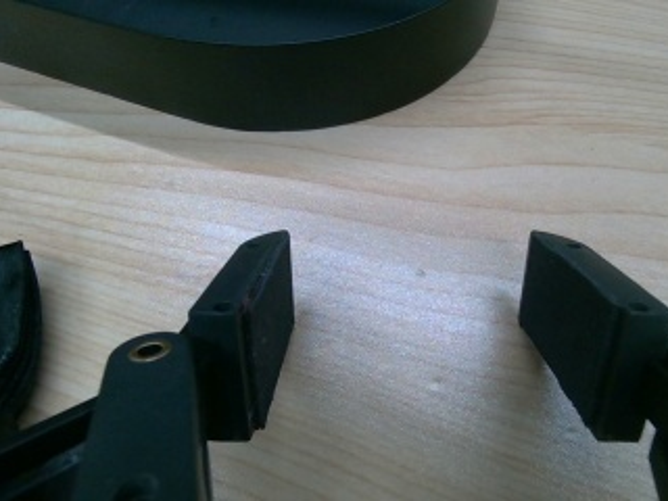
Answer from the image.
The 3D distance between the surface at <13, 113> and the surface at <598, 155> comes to 18.1 cm.
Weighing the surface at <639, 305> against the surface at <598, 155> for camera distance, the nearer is the surface at <639, 305>.
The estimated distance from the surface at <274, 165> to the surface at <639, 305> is 10.0 cm.
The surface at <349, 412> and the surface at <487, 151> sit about 8.4 cm from each other.
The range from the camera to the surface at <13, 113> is 15.0 cm.
